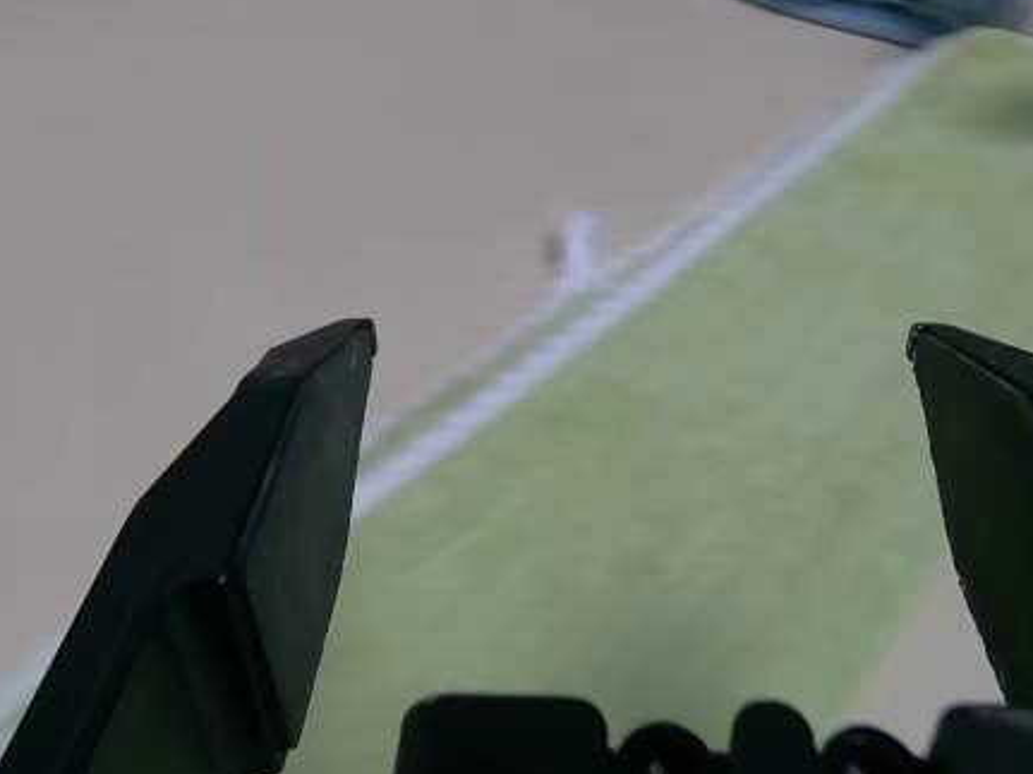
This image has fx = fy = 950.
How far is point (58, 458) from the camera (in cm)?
23.9
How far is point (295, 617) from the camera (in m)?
0.088
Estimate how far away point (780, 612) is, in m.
0.223
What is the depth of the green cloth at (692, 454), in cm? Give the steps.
Real span ≈ 13.8 cm
Edge pixels: (577, 291), (859, 691)
Span in the image = √((859 − 577)² + (691 − 291)²) = 489 px
Depth = focal length × real span / span in the image = 950 × 13.8 / 489 = 26.8 cm
